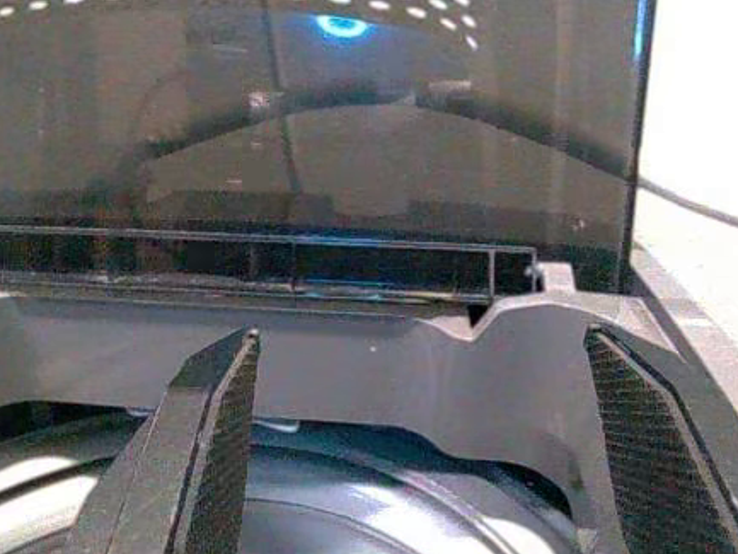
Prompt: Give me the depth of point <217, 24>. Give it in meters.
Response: 0.336 meters.

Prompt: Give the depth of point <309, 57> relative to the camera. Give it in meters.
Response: 0.336 meters.

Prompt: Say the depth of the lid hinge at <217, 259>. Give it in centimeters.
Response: 35.8 centimeters.

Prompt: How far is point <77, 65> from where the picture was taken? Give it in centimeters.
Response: 34.8 centimeters.

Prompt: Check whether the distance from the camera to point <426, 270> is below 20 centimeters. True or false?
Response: False.

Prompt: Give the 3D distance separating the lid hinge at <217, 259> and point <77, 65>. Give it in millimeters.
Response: 124 millimeters.

